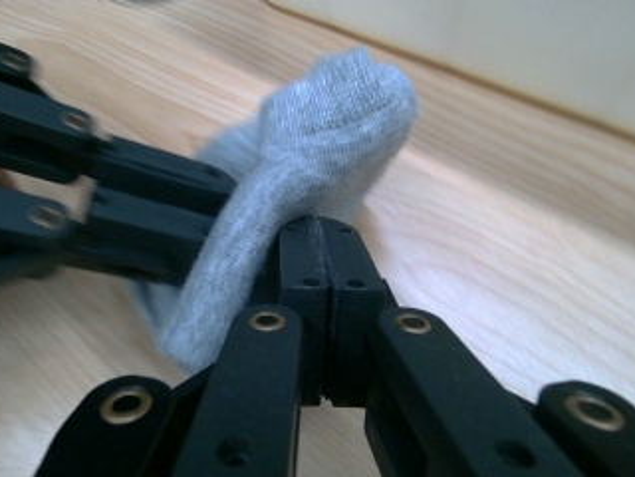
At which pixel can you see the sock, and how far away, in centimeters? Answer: x=296, y=169, 9 cm
